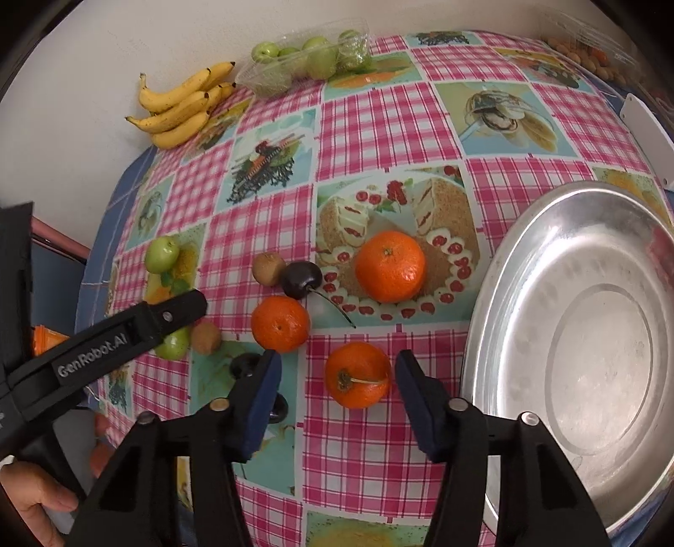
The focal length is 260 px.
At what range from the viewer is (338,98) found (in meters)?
0.226

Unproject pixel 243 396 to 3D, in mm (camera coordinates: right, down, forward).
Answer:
(-32, 37, 79)

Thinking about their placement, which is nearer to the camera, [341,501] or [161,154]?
[341,501]

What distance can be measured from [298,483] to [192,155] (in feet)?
1.381

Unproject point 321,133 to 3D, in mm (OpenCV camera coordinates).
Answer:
(-14, -152, 219)

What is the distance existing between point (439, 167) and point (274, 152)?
0.546 feet

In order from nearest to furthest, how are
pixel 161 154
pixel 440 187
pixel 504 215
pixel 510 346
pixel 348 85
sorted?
pixel 510 346
pixel 504 215
pixel 440 187
pixel 348 85
pixel 161 154

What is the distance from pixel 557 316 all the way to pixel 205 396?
264 mm

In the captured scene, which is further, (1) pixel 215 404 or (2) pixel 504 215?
(2) pixel 504 215

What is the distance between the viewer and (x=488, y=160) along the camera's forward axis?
0.152 meters

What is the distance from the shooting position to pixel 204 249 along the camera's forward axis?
0.760ft

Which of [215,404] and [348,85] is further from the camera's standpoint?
[348,85]

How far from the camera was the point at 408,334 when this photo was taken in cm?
14.5

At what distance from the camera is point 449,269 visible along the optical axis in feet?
0.479

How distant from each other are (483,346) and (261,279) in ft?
0.467

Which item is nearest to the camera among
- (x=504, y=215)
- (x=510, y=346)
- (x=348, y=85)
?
(x=510, y=346)

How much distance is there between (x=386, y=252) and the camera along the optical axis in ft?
0.421

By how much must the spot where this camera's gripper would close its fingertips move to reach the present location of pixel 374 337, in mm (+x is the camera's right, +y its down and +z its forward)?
(22, -7, 23)

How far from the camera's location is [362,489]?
0.407 ft

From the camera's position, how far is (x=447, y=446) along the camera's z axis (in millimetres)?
61

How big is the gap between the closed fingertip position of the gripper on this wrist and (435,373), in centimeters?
5.7

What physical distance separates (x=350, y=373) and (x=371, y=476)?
2.95 inches

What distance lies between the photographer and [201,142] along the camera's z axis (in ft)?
1.030

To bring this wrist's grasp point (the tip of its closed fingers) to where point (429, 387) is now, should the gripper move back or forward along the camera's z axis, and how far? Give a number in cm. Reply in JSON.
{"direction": "back", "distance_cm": 4.5}

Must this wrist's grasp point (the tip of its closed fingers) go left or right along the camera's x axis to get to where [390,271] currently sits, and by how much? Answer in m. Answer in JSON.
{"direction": "right", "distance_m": 0.026}

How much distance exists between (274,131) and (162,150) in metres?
0.356

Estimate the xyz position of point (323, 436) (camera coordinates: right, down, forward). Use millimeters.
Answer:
(-8, 93, 143)
